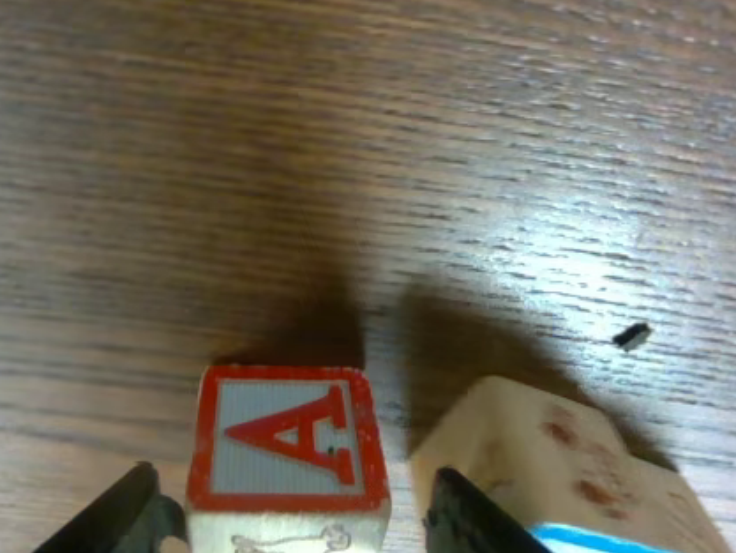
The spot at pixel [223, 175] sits 80 millimetres from the camera.
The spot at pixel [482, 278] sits 96 millimetres from the camera.
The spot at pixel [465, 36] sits 74 millimetres from the camera.
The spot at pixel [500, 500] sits 95 millimetres from the camera.
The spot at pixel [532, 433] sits 102 millimetres from the camera.
